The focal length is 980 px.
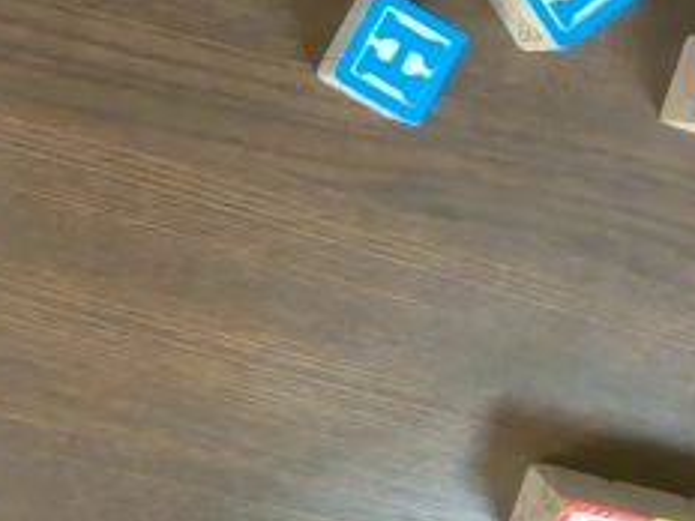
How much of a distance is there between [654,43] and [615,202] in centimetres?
5.3

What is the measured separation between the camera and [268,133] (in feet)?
1.010

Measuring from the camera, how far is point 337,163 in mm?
314

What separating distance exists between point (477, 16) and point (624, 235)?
89 millimetres

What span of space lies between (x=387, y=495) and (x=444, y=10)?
163 mm

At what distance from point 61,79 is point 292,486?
15.4cm

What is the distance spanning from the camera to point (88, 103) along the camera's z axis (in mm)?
295

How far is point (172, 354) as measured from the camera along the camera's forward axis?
12.43 inches

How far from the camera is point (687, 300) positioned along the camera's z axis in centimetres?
34.5

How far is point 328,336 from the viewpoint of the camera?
0.324m

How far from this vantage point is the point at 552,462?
1.141 feet

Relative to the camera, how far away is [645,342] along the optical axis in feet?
1.134

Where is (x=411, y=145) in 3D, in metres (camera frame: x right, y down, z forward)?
(0.020, -0.038, 0.317)

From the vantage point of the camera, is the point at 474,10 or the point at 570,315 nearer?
the point at 474,10

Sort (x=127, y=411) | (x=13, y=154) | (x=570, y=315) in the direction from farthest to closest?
(x=570, y=315) > (x=127, y=411) > (x=13, y=154)

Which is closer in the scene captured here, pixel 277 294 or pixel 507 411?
pixel 277 294

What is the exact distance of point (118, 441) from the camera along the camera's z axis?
1.043 ft

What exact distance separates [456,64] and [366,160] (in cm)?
4.2

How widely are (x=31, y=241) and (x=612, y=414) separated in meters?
0.205

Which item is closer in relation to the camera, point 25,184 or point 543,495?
point 25,184

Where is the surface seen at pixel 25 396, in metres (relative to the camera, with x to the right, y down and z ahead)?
(-0.105, 0.044, 0.309)

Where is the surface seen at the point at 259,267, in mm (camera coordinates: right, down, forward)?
(-29, 2, 316)

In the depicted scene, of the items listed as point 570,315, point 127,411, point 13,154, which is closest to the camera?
point 13,154
